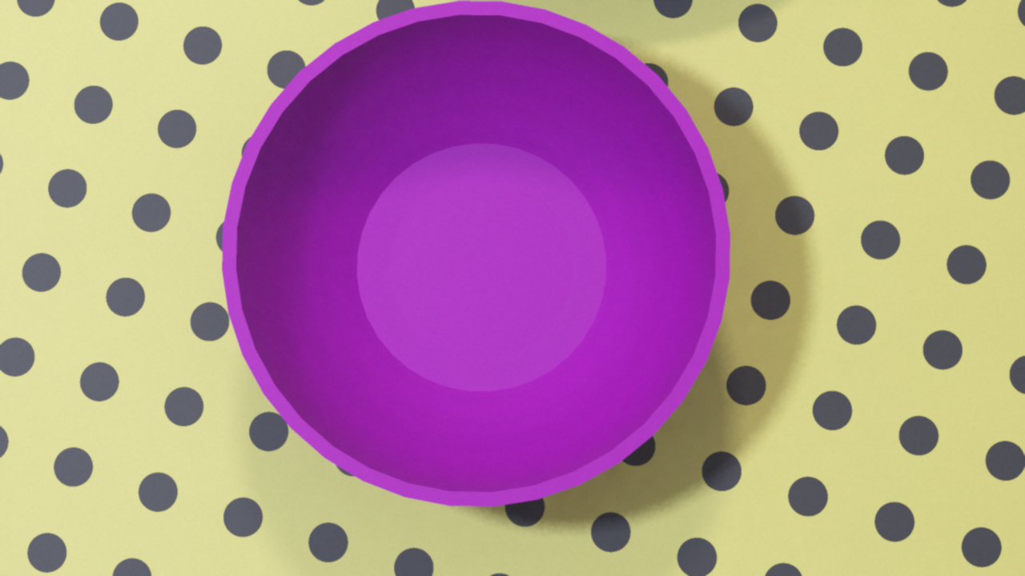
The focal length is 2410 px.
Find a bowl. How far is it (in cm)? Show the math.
Pixel: (476, 254)
Opposite edges: (223, 253), (729, 253)
Apparent size = 729 − 223 = 506 px
Real size ≈ 10.6 cm
Distance = focal length × real size ÷ apparent size = 2410 × 10.6 ÷ 506 = 50.5 cm
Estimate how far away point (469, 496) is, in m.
0.500
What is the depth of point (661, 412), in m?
0.500
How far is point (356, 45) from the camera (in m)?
0.508
